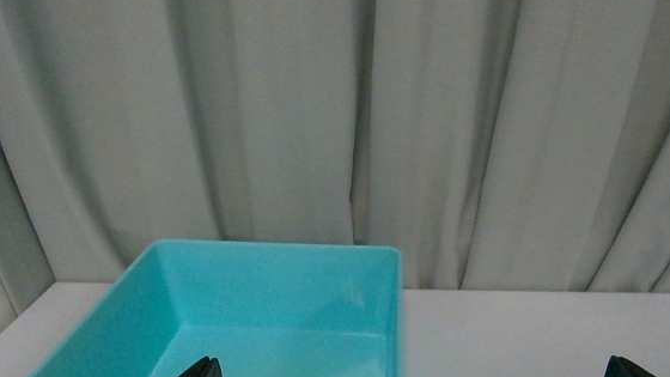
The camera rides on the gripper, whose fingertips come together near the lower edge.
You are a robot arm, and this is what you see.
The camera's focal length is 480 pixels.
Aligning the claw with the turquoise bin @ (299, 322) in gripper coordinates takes 7.3 centimeters to the left and 23.4 centimeters down.
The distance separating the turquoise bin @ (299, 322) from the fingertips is 40.3 centimeters.
